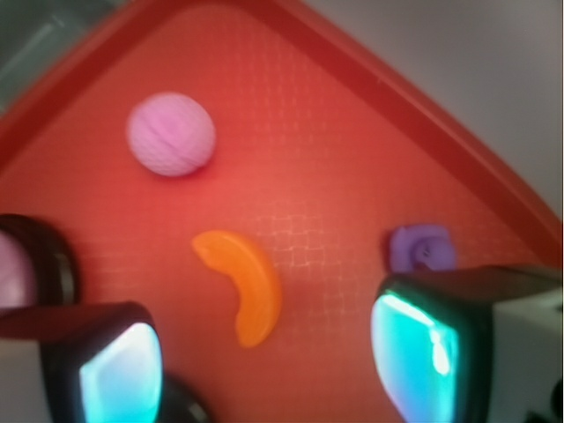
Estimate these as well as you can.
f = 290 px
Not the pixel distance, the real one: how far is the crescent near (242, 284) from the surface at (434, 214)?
109 mm
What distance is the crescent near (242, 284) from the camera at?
135 mm
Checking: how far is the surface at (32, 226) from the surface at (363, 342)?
175 mm
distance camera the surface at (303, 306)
144 mm
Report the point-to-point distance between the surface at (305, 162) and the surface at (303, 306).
75 mm
